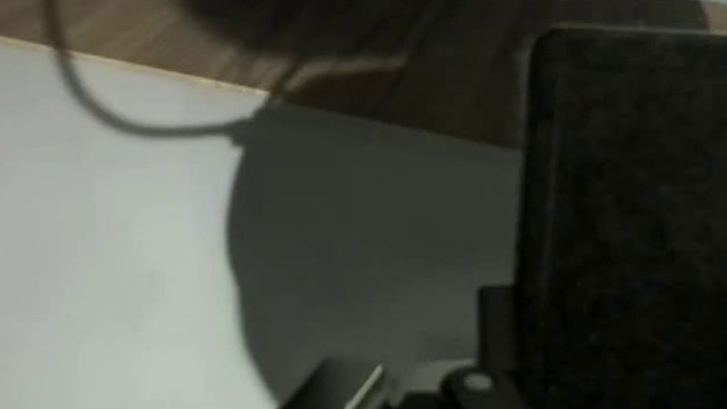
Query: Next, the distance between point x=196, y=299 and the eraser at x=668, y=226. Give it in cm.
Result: The distance is about 30.8 centimetres.
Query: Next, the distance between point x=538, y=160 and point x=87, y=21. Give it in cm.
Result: The distance is about 59.8 centimetres.
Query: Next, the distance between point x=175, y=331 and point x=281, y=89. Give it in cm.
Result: The distance is about 25.7 centimetres.
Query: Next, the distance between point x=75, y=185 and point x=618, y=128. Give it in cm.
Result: The distance is about 40.6 centimetres.
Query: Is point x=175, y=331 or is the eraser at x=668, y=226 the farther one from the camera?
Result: The more distant is point x=175, y=331.
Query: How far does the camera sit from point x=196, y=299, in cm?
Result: Estimated at 42.6 centimetres.
